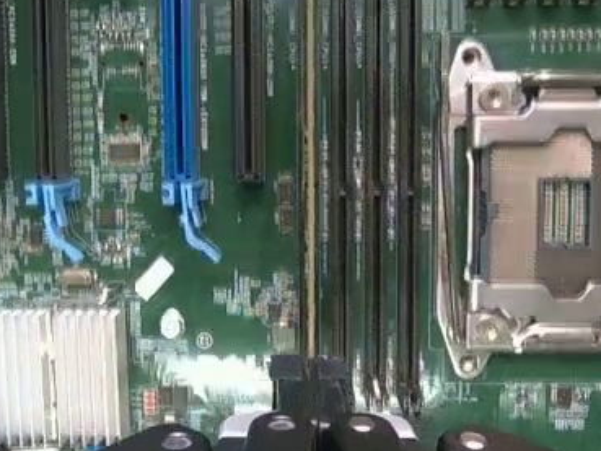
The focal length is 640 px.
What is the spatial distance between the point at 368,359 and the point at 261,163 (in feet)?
0.226

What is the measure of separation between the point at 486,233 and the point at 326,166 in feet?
0.172

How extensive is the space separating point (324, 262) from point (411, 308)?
0.030m

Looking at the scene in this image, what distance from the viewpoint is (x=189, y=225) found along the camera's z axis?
18.6 centimetres

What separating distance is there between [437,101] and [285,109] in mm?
46

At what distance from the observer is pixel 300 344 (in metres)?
0.203

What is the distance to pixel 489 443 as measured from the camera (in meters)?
0.105

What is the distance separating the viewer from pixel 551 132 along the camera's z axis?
0.623 ft

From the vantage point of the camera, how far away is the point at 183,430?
106 mm

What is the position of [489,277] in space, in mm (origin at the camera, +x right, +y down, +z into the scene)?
(57, 16, 199)

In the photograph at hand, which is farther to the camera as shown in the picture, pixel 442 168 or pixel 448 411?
pixel 448 411

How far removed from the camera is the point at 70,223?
0.661 ft

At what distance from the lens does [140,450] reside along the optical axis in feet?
0.327

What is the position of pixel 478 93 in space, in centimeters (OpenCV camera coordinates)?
(5.3, -3.9, 19.0)

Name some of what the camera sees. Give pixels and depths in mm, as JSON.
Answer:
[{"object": "ram", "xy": [308, 139], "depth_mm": 192}, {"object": "open processor socket", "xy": [569, 207], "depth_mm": 196}, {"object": "finned silver heatsink", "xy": [51, 375], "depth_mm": 201}, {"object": "motherboard", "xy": [246, 269], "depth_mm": 203}]

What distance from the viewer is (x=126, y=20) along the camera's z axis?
0.193 m

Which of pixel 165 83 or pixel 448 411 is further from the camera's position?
pixel 448 411
